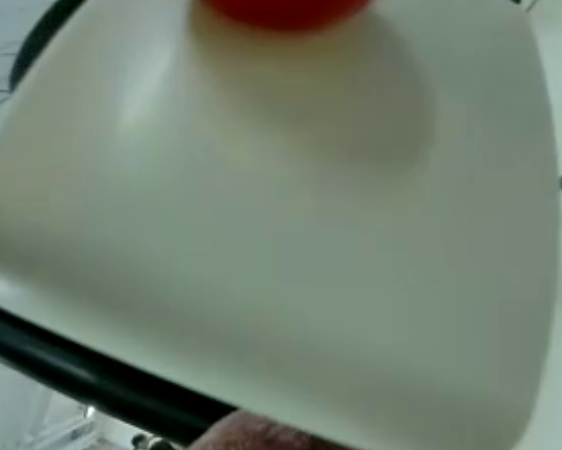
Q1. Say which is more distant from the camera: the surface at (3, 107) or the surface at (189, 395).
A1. the surface at (3, 107)

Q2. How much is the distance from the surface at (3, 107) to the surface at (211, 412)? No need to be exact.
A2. roughly 22 centimeters

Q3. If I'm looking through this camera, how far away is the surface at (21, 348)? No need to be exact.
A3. roughly 9 centimeters

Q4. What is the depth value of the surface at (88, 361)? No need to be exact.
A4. roughly 10 centimeters

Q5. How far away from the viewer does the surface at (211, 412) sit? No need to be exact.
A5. roughly 10 centimeters

